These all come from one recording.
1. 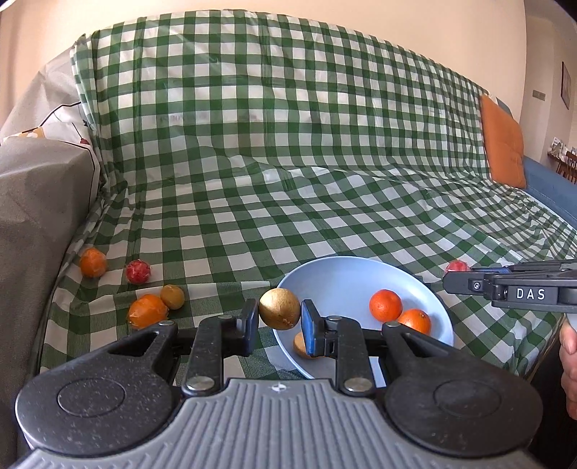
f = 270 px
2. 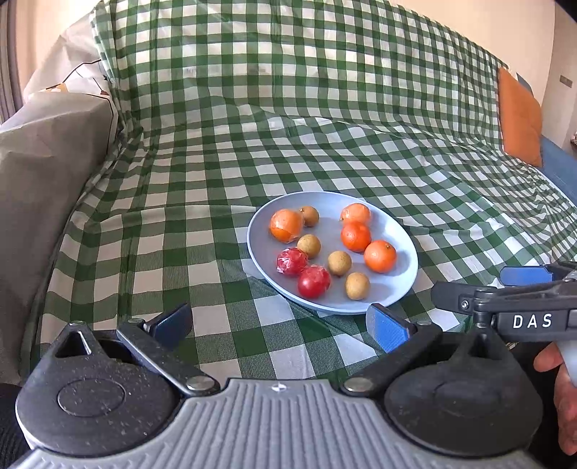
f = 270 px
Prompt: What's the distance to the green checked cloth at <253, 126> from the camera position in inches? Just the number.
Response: 21.7

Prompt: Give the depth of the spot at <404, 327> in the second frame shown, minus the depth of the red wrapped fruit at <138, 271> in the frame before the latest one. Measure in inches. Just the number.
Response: -7.2

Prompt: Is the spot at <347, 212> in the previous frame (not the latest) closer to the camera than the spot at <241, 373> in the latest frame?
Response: No

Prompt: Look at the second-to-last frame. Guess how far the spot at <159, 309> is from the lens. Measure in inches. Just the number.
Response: 9.2

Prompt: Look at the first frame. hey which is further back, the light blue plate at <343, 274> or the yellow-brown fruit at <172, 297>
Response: light blue plate

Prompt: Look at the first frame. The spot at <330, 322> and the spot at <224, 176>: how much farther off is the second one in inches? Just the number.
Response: 16.7

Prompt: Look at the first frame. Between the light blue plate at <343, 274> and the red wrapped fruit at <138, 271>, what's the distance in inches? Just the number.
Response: 9.7

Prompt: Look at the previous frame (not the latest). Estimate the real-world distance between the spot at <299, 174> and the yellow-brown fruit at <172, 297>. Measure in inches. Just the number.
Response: 15.4

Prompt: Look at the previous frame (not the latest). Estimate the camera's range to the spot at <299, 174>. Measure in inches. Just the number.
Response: 22.1

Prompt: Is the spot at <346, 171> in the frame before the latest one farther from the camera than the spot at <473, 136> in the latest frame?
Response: No

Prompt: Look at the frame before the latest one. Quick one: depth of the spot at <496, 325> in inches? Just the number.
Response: 10.2

